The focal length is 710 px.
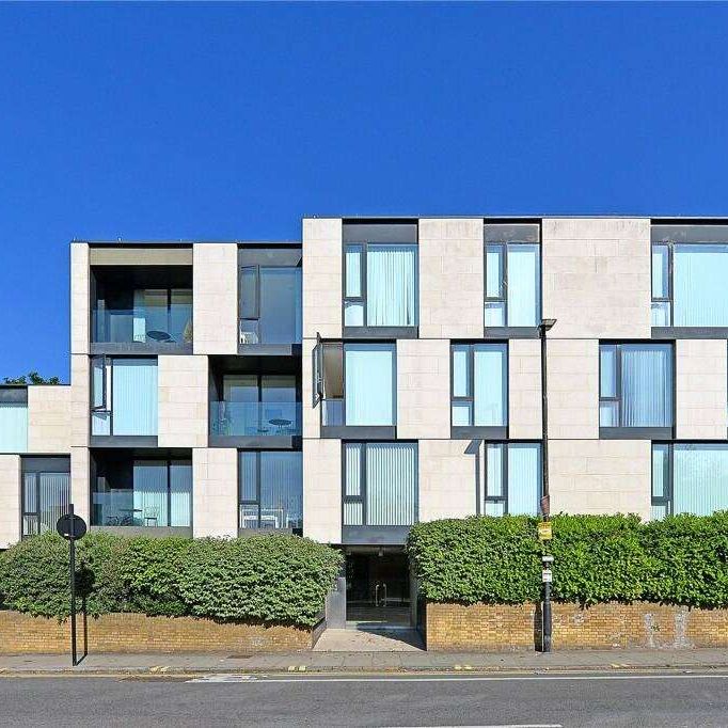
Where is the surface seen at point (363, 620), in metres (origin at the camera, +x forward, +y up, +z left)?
(20.00, -7.21, 0.01)

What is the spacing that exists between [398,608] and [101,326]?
11.9 metres

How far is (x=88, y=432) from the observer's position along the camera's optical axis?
65.0ft

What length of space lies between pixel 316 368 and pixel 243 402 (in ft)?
8.88

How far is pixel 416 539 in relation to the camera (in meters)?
15.6

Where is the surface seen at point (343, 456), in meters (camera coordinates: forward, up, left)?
(19.41, -2.51, 0.57)

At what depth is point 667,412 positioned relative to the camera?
1931cm

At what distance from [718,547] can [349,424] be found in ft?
30.4

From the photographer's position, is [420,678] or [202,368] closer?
[420,678]

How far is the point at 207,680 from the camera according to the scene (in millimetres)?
12547

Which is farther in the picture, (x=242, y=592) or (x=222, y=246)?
(x=222, y=246)

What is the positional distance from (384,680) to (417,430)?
779 centimetres

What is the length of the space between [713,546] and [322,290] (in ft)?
36.9

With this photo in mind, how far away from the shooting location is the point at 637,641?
14.9 m

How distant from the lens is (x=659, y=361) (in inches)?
765

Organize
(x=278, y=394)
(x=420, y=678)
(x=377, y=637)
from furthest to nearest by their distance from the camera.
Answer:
1. (x=278, y=394)
2. (x=377, y=637)
3. (x=420, y=678)

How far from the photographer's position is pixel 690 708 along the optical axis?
33.7ft

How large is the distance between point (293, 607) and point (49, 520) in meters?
9.94

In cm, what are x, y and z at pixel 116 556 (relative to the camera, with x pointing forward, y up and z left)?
(1520, -411, 527)

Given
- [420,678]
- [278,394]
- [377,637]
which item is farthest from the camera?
[278,394]

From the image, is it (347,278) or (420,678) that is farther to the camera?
(347,278)

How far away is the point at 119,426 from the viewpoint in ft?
65.7

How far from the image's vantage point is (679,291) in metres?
19.5
